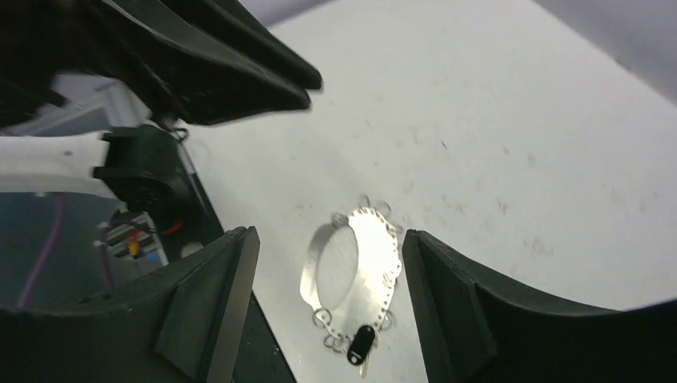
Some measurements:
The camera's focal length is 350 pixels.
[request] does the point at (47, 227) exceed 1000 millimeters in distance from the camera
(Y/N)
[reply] N.
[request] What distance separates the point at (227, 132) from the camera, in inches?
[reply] 22.2 inches, roughly.
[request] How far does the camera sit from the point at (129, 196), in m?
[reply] Looks like 0.398 meters.
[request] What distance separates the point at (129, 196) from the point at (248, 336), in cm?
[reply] Best guess: 21.8 centimeters.
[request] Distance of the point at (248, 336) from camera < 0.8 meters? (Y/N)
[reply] Y.
